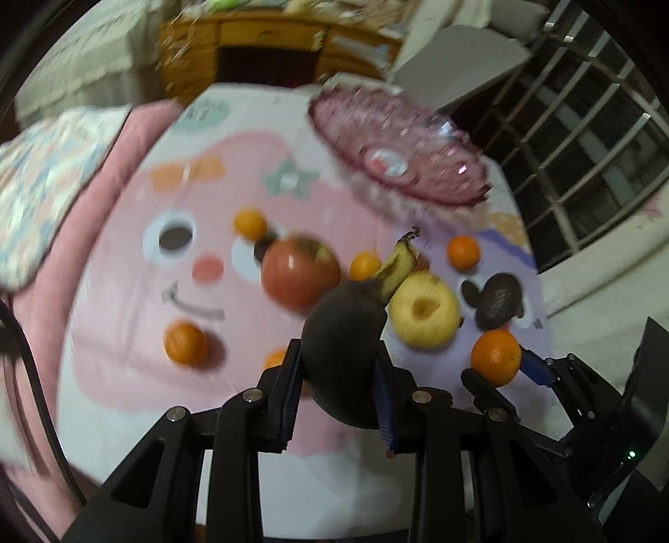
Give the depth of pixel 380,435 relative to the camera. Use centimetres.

~20.8 cm

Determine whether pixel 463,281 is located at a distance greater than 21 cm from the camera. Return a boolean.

true

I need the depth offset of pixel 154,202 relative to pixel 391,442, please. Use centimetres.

~17.9 cm

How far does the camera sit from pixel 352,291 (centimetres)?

~10.0 cm

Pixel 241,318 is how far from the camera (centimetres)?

~22.3 cm

